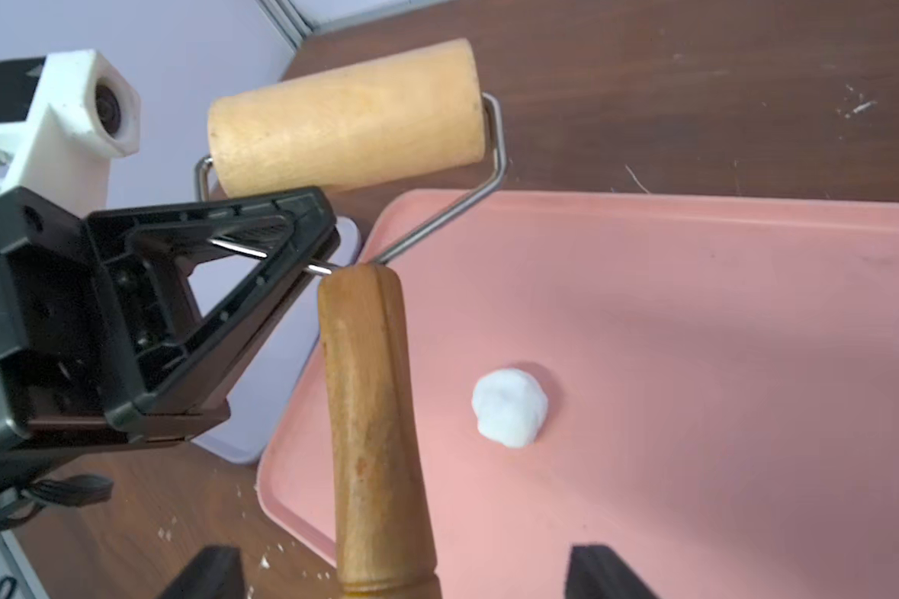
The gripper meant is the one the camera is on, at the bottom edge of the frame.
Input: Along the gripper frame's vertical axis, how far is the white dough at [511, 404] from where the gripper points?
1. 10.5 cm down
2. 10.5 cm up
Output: 1
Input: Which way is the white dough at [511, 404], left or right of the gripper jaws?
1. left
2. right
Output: 2
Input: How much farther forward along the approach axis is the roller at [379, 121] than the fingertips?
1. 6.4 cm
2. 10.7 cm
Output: 2
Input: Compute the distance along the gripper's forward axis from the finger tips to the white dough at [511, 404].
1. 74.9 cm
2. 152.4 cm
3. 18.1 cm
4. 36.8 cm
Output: 3
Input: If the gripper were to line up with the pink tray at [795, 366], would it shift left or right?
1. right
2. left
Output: 1
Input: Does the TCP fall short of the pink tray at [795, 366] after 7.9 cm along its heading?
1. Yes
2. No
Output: 1
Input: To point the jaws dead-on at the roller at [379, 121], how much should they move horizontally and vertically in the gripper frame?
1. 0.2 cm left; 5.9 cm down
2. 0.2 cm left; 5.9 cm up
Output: 2
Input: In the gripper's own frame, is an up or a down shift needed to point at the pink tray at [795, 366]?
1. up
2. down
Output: 2
